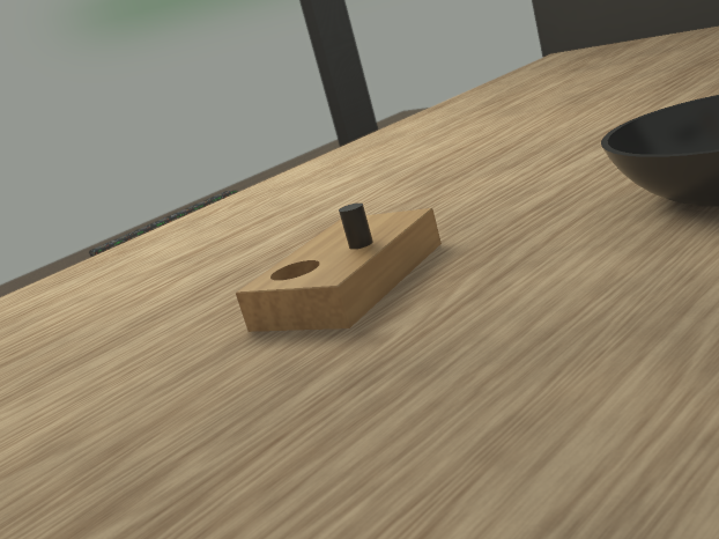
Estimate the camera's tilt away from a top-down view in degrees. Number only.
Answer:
73
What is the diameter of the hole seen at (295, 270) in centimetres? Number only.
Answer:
2
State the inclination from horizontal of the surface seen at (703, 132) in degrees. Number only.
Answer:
53
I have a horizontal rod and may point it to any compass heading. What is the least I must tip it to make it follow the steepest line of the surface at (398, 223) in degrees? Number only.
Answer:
0
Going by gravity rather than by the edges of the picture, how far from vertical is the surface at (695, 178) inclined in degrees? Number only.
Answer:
32
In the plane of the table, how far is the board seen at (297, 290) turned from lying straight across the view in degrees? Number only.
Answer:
61
